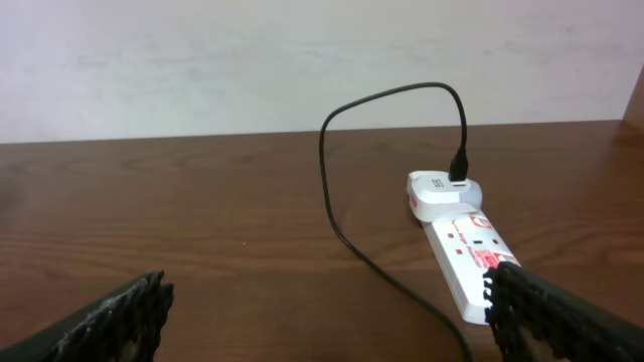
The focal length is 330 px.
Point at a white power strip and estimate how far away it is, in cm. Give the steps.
Position in the image: (468, 245)
Edges: (445, 276), (508, 249)
Apparent size = √((508 - 445)² + (276 - 249)²) = 69 px
Actual size ≈ 6.1 cm
Distance from the camera = focal length · actual size / apparent size = 330 · 6.1 / 69 = 29.2 cm
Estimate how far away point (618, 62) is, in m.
0.543
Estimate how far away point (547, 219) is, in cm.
36.6
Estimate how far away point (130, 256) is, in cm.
34.9
